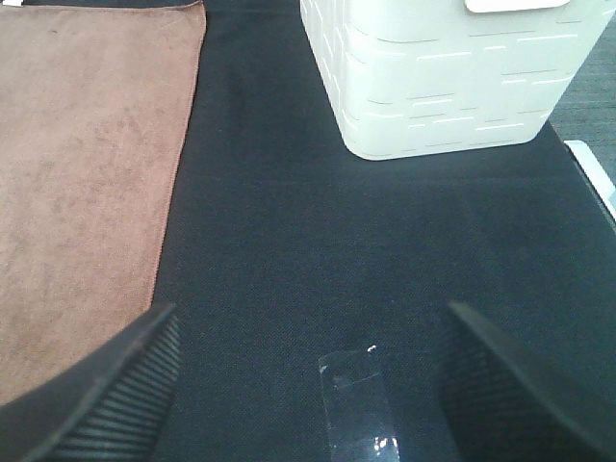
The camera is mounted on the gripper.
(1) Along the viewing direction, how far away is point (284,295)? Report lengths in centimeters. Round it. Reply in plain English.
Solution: The camera sees point (284,295) at a depth of 37 centimeters.
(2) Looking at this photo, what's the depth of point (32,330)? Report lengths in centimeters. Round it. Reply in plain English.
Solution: Relative to the camera, point (32,330) sits at a depth of 34 centimeters.
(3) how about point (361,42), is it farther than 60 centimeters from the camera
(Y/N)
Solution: N
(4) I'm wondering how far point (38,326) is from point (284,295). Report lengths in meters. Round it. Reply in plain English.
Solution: The distance from point (284,295) to point (38,326) is 0.17 meters.
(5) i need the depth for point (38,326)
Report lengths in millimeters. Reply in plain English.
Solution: The z-distance from the camera to point (38,326) is 343 millimeters.
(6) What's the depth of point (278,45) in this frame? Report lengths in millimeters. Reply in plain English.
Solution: Point (278,45) appears at a camera distance of 556 millimeters.
